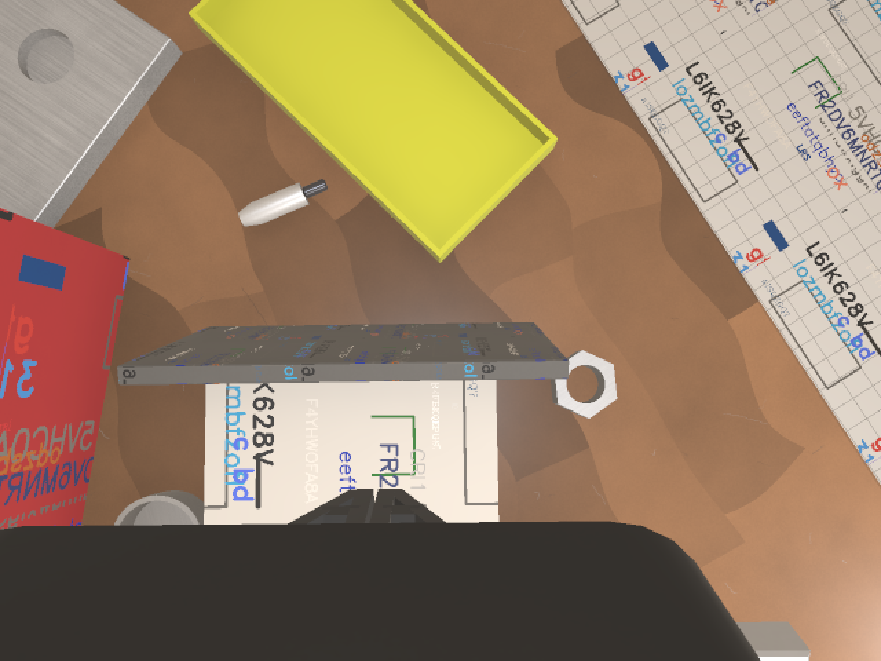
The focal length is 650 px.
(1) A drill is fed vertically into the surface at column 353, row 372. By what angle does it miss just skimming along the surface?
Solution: 76°.
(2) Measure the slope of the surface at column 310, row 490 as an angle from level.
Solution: 0°.
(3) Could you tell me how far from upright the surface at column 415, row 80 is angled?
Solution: 90°.
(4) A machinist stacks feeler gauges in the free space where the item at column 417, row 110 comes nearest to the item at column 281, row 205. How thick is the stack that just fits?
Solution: 1.0 cm.
